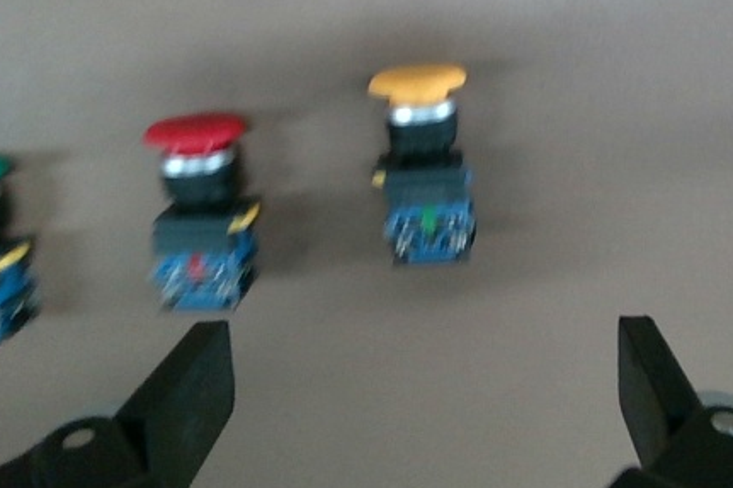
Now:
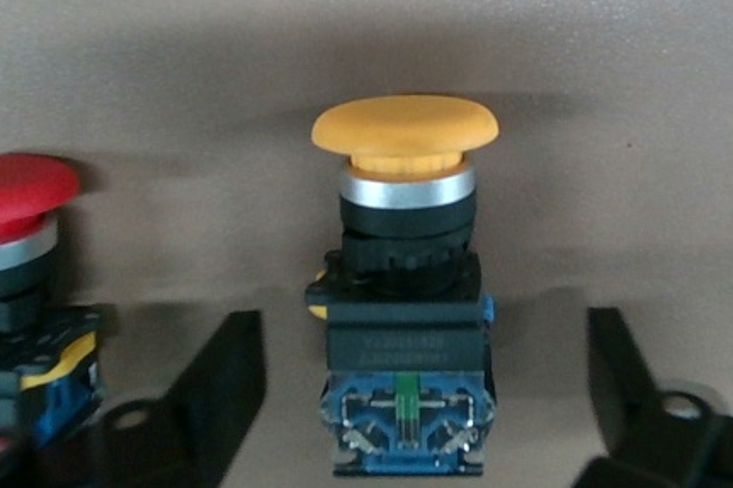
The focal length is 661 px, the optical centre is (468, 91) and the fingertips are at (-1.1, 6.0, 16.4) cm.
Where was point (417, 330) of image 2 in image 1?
[430, 184]
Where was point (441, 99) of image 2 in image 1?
[434, 65]
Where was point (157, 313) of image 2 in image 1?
[286, 199]
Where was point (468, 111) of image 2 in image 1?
[449, 69]
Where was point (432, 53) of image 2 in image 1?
[431, 40]
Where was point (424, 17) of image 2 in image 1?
[425, 20]
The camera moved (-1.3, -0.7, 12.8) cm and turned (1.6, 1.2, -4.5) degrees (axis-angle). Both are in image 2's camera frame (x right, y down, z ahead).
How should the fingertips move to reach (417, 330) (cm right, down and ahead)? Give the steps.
Same point in image 1: (430, 184)
Lens distortion: small
Without the rotation = (430, 184) rotated by (-1.6, -1.2, 4.5) degrees = (408, 199)
Parallax in y = 199 - 330 = -131 px
Pixels from centre = 199 - 91 = 108 px
Depth = (focal length * move down - pixels from centre * move ahead) / parallax = (661 * (-0.7) - 108 * 12.8) / (-131) = (-462.7 - 1382.4) / (-131) = -1845.1 / (-131) = 14.1 cm
Right of the camera = (x - centre x) * depth / focal length = (417 - 468) * 14.1 / 661 = -1.1 cm
Down from the camera = (y - centre y) * depth / focal length = (330 - 91) * 14.1 / 661 = 5.1 cm
Offset = (right, down, depth) - fingertips = (-1.1, 5.1, 14.1) - (-1.1, 6.0, 16.4) = (0.0, -0.9, -2.3) cm
Would the fingertips close on that exact spot? maybe
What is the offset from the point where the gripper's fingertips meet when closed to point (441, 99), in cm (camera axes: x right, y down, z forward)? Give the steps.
Same point in image 1: (434, 65)
Lens distortion: small
Without the rotation = (434, 65) rotated by (-1.6, -1.2, 4.5) degrees = (422, 80)
Parallax in x = 422 - 441 = -19 px
Pixels from centre = 422 - 468 = -46 px
Depth = (focal length * move right - pixels from centre * move ahead) / parallax = (661 * (-1.3) - (-46) * 12.8) / (-19) = (-859.3 - (-588.8)) / (-19) = -270.5 / (-19) = 14.2 cm
Right of the camera = (x - centre x) * depth / focal length = (441 - 468) * 14.2 / 661 = -0.6 cm
Down from the camera = (y - centre y) * depth / focal length = (99 - 91) * 14.2 / 661 = 0.2 cm
Offset = (right, down, depth) - fingertips = (-0.6, 0.2, 14.2) - (-1.1, 6.0, 16.4) = (0.5, -5.8, -2.2) cm
Would the fingertips close on that exact spot? no
